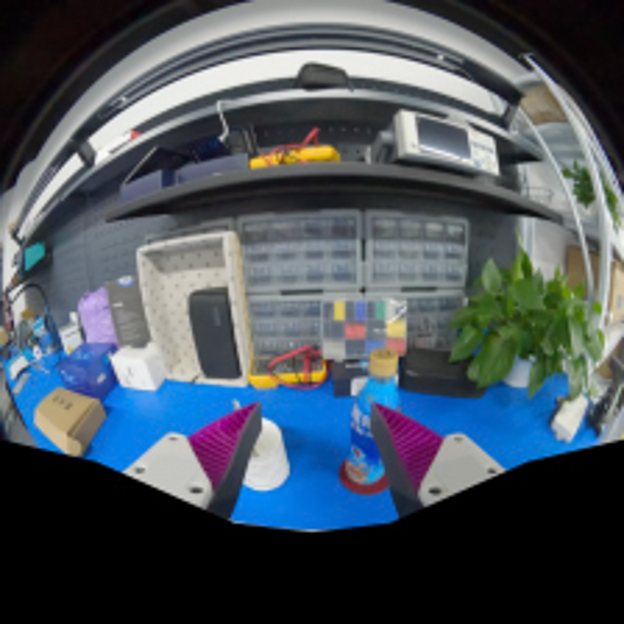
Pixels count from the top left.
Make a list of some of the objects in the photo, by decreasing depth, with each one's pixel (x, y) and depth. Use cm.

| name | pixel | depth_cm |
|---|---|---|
| clear plastic drawer cabinet | [279, 324] | 58.9 |
| clear plastic drawer cabinet | [321, 252] | 53.1 |
| clear plastic drawer cabinet | [402, 249] | 52.1 |
| black rectangular case | [210, 310] | 47.8 |
| white box | [137, 369] | 47.7 |
| black rectangular case | [427, 371] | 44.9 |
| red round coaster | [352, 486] | 28.1 |
| blue bottle | [363, 472] | 26.7 |

